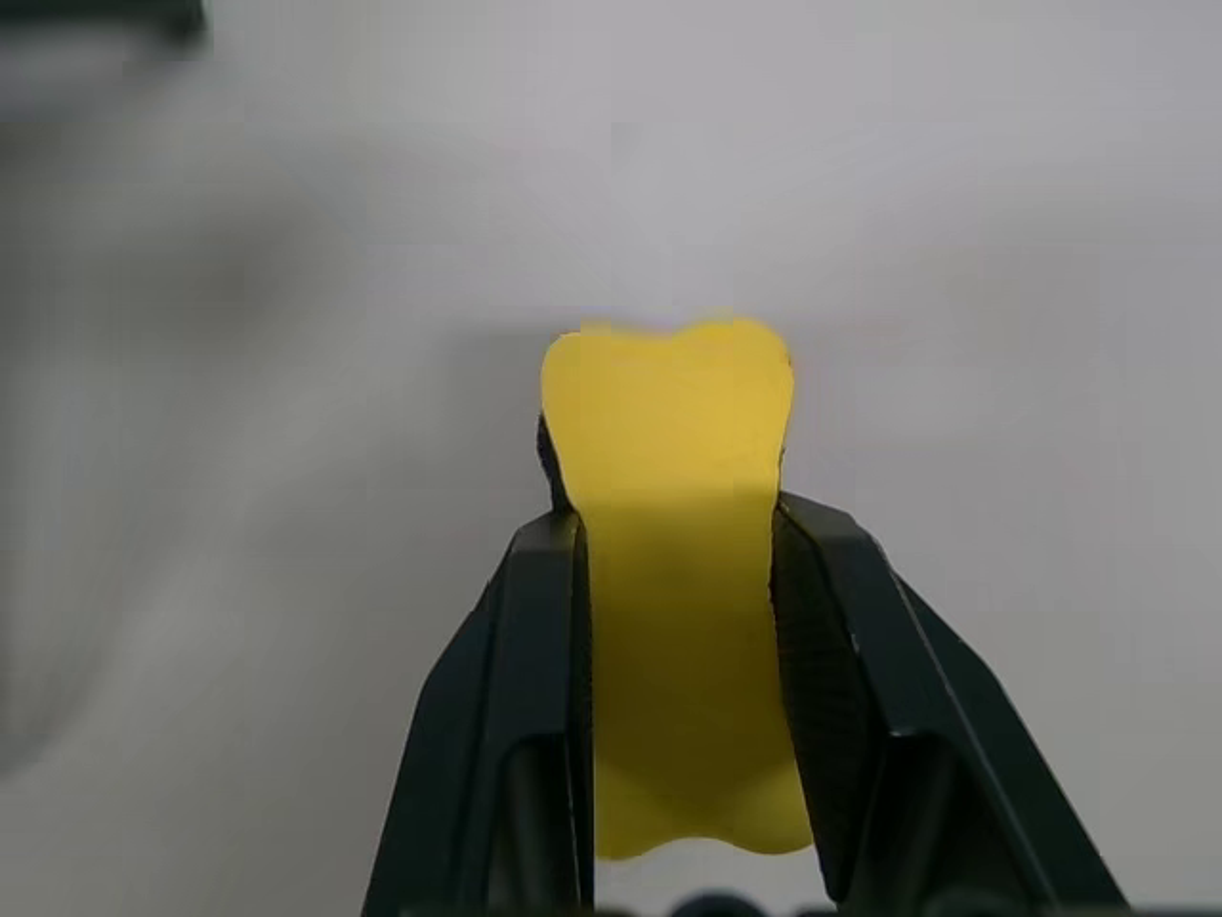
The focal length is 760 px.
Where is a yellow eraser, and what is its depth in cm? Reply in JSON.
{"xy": [663, 421], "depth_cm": 9.4}
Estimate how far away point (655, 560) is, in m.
0.091
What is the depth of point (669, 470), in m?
0.093
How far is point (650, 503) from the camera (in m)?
0.092
